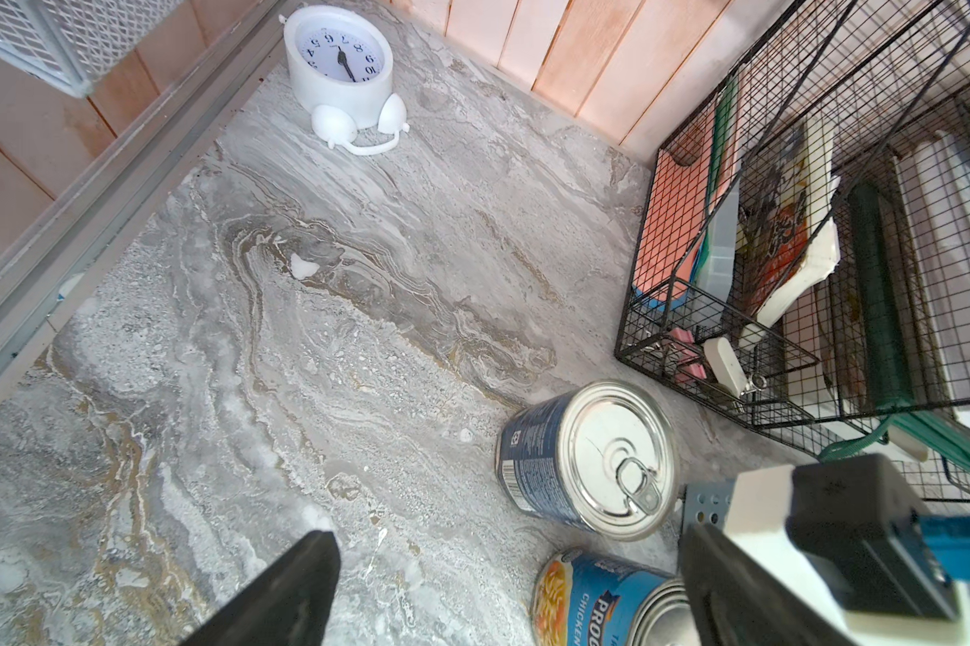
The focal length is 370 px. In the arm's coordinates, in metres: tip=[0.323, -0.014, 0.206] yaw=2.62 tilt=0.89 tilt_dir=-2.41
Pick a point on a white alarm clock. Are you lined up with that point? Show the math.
White alarm clock: at (340, 55)
Where the gripper would land, going straight down: (415, 501)
Error right in the picture ≈ -0.098 m
Error up in the picture ≈ 0.338 m
Picture right, in the arm's axes = (cos(yaw), sin(yaw)) = (cos(2.62), sin(2.62)) = (-0.867, 0.498)
Picture up, in the arm's axes = (-sin(yaw), cos(yaw)) = (-0.498, -0.867)
Move = error right × picture right + error up × picture up = -0.098 × (-0.867, 0.498) + 0.338 × (-0.498, -0.867) = (-0.083, -0.342) m
New position = tip + move = (0.323, -0.014) + (-0.083, -0.342) = (0.240, -0.356) m
Distance to move = √((-0.083)² + (-0.342)²) = 0.352 m
Lined up (within 0.02 m)? 0.352 ≥ 0.02, so no
